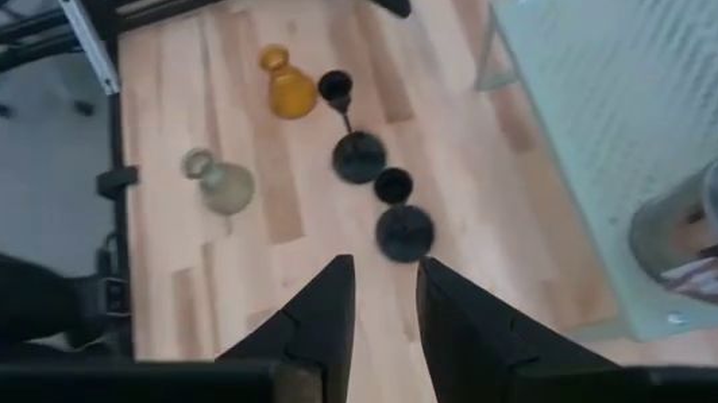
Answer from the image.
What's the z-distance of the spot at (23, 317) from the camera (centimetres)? ~44.3 centimeters
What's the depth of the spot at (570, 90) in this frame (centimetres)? ~37.5 centimeters
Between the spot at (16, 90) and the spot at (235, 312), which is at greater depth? the spot at (16, 90)
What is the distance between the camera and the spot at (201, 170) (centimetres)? ~46.8 centimeters
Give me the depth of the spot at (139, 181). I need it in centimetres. ~57.4 centimeters
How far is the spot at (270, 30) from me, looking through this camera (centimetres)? ~62.2 centimeters
